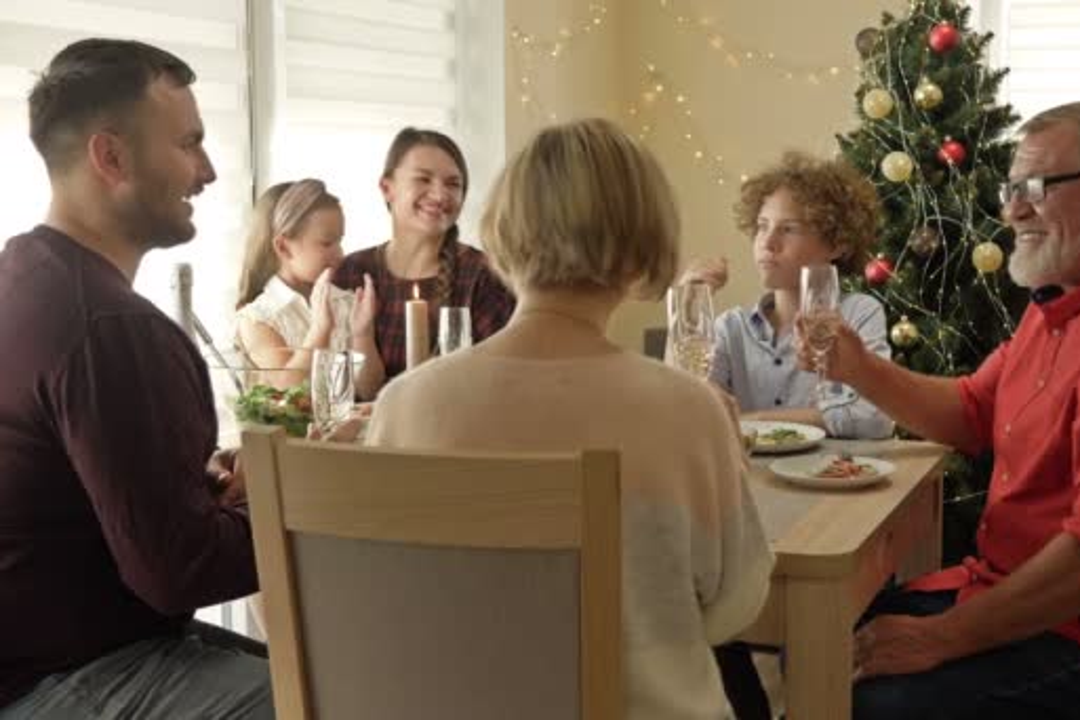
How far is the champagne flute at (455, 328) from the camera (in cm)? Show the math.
Edge pixels: (447, 306), (447, 354)
Real span: about 8.9 cm
Apparent span = 354 - 306 = 48 px
Focal length: about 1230 px
Depth = focal length * real span / apparent span = 1230 * 8.9 / 48 = 228.1 cm
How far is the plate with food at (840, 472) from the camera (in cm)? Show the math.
Edge pixels: (769, 468), (895, 468)
Real span: about 19.9 cm
Apparent span = 895 - 769 = 126 px
Depth = focal length * real span / apparent span = 1230 * 19.9 / 126 = 194.3 cm
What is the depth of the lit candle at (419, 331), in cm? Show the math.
Edge pixels: (415, 282), (418, 365)
Real span: about 16.0 cm
Apparent span = sqrt((418 - 415)^2 + (365 - 282)^2) = 83 px
Depth = focal length * real span / apparent span = 1230 * 16.0 / 83 = 237.1 cm
